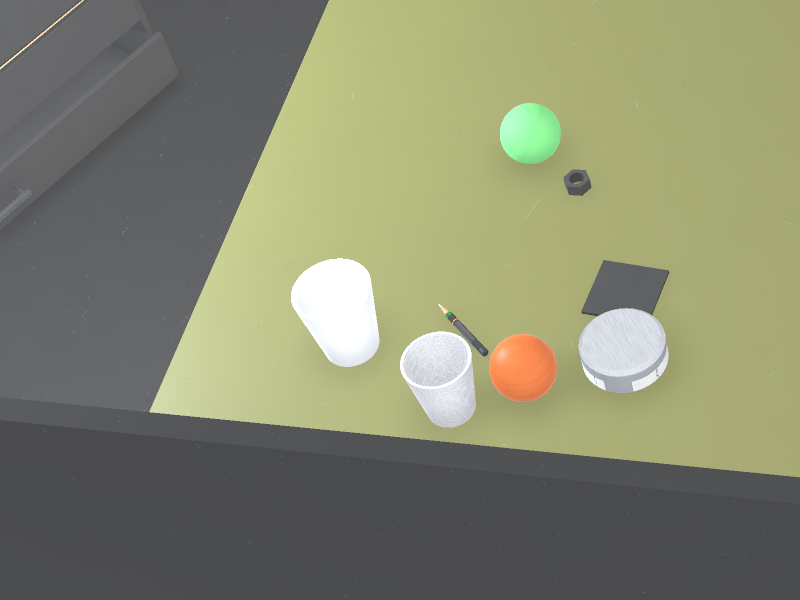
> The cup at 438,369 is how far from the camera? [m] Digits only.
1.79
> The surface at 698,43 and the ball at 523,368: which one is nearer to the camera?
ball at 523,368
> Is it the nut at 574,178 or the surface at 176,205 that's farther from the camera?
surface at 176,205
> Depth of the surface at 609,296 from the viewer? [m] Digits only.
1.84
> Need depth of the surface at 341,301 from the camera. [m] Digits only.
1.87
